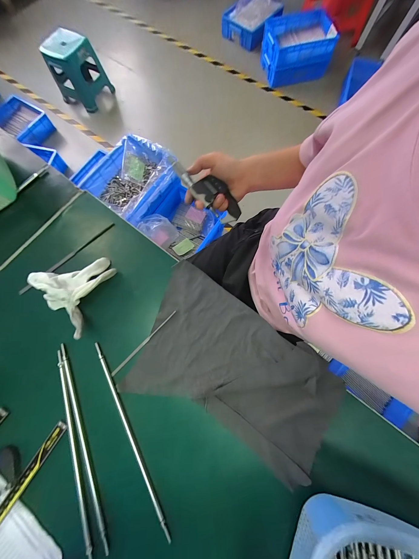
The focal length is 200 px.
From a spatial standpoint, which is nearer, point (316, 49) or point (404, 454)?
point (404, 454)

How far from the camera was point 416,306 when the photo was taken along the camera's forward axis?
0.503 feet

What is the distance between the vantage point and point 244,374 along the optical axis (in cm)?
31.2

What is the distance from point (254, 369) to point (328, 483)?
177 millimetres

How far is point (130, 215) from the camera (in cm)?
83.9

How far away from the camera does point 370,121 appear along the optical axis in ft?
0.572

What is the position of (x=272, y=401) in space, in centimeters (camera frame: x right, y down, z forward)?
(9.4, 18.0, 30.0)

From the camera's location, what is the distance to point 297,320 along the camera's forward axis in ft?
0.903

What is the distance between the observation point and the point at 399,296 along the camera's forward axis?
0.163 m

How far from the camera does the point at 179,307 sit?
13.37 inches

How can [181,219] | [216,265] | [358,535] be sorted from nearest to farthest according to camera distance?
[358,535]
[216,265]
[181,219]

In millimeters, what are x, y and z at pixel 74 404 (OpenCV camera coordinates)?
(-206, 191, 309)

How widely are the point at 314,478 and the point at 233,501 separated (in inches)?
4.73

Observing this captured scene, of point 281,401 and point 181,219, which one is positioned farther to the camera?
point 181,219

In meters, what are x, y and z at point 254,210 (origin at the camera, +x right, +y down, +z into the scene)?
(0.119, -0.182, 0.537)

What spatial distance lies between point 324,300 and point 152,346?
25.7 cm

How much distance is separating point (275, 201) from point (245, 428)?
1.625ft

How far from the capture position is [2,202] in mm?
354

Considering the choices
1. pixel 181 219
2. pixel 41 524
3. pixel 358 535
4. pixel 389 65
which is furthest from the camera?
pixel 181 219

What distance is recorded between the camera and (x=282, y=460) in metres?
0.284

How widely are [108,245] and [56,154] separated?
1.079 metres

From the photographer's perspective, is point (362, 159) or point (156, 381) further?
point (156, 381)

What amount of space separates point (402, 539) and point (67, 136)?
1.850 m
